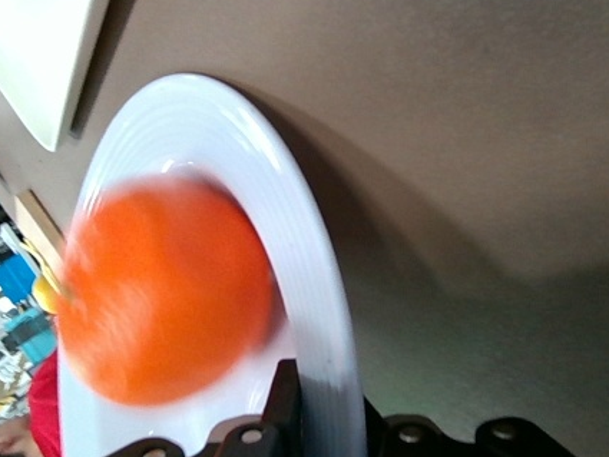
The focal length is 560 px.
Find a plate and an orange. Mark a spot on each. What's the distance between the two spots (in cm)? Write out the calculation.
Plate: at (191, 123), depth: about 17.3 cm
Orange: at (166, 302), depth: about 14.9 cm
Offset in the image plane: about 5.1 cm
Depth offset = 17.3 - 14.9 = 2.4 cm
Total distance = sqrt(offset in the image plane^2 + depth offset^2) = sqrt(5.1^2 + 2.4^2) = 5.6 cm
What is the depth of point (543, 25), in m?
0.086
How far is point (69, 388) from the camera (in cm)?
26.7
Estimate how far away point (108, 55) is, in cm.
23.1
